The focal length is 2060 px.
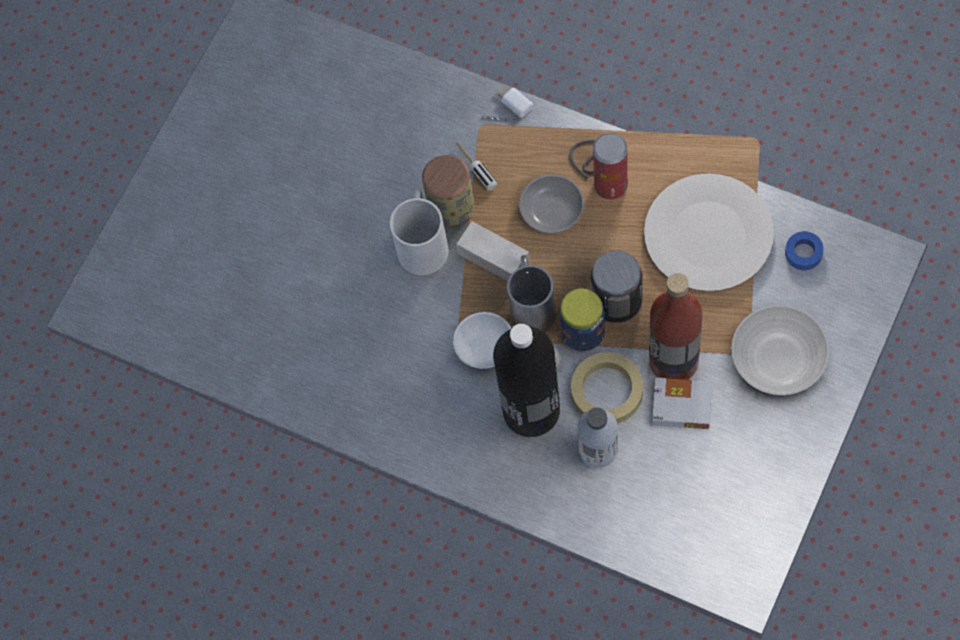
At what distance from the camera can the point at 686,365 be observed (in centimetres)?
308.2

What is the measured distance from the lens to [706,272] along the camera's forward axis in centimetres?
320.1

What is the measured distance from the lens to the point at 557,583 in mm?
3923

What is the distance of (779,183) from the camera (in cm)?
420.8

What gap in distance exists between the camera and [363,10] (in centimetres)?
443.1

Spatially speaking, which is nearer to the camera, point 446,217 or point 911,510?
point 446,217

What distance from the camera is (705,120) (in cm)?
427.4

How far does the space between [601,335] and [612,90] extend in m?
1.27

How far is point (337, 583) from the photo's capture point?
395.3cm

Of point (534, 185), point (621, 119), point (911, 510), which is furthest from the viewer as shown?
point (621, 119)

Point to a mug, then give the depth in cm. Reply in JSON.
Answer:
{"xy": [419, 235], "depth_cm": 326.4}

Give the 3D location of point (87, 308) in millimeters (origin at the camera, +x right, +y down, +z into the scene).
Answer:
(-620, -18, 3260)

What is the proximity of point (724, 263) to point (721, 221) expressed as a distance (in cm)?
7.2

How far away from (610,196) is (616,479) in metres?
0.46

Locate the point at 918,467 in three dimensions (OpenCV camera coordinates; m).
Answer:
(0.842, 0.283, 3.961)

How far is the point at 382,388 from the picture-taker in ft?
10.42

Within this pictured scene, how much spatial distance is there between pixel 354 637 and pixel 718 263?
3.793ft

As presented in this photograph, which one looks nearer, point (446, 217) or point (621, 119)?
point (446, 217)

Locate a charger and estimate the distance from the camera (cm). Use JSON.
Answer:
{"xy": [516, 102], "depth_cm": 332.6}
